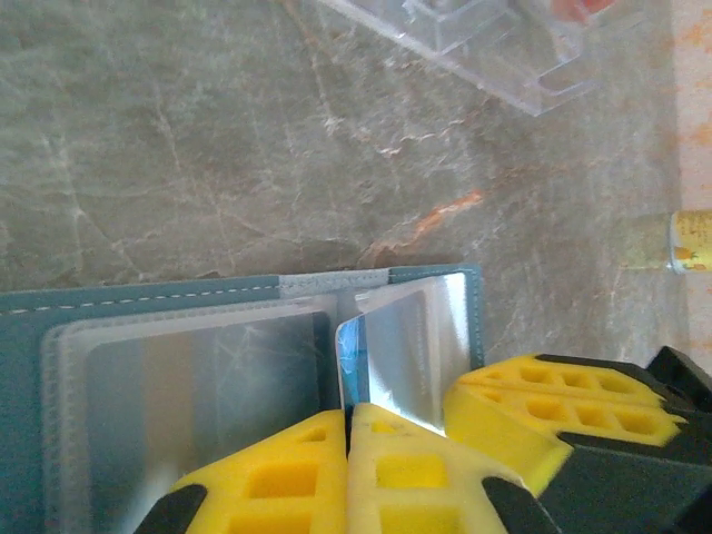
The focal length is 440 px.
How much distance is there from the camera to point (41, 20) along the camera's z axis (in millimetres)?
80

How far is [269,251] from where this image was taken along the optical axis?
0.372 feet

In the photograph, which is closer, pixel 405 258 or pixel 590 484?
pixel 590 484

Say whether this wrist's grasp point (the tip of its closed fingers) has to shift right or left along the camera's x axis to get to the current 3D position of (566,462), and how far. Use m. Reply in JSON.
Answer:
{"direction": "right", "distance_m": 0.056}

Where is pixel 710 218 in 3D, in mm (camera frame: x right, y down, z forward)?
(394, -54, 475)

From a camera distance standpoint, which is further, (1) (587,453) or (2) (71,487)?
(1) (587,453)

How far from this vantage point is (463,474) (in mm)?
64

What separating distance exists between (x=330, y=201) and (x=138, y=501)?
0.284ft

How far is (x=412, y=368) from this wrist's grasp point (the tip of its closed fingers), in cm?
5.6

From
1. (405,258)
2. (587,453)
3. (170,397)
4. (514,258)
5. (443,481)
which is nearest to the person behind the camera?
(443,481)

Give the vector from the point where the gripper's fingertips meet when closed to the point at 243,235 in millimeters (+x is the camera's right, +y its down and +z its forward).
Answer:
(-28, -43, 14)

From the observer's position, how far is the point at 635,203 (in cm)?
39.1

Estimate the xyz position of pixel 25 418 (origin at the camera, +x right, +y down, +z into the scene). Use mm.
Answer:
(-56, 26, 74)

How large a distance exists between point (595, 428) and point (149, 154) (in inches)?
5.30

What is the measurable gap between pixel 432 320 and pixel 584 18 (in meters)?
0.284

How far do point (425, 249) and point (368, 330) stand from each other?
44 mm

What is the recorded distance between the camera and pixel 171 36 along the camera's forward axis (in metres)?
0.097

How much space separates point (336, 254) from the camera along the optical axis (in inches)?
5.11

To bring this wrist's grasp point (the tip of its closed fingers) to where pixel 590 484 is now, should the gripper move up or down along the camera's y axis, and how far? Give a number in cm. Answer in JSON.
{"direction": "down", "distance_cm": 2.3}

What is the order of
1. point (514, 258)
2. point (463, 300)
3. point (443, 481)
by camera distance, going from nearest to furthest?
1. point (443, 481)
2. point (463, 300)
3. point (514, 258)

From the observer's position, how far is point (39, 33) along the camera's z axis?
0.080m

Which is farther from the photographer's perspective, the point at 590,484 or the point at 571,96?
the point at 571,96

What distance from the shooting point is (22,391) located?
7.4 centimetres

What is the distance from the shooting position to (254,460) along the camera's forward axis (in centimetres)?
7.0

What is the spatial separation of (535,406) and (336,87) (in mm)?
115

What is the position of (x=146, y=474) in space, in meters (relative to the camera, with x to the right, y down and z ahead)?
(-0.041, 0.042, 0.087)
